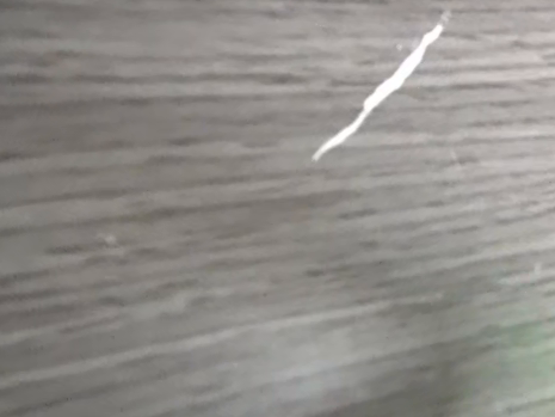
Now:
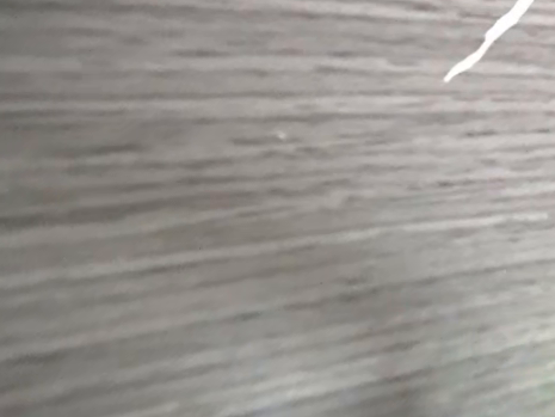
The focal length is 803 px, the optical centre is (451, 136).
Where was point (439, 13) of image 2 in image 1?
[304, 85]
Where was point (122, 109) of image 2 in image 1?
out of view
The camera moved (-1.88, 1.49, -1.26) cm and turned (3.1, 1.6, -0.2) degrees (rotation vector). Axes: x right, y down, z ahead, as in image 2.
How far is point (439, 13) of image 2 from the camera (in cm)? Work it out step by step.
Match in image 1: (304, 85)
Lens distortion: small, but non-square pixels can throw off triangulation
Depth ≈ 10.9 cm
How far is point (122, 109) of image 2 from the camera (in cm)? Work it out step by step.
Match in image 1: out of view, so can't triangulate
Depth ≈ 8.8 cm
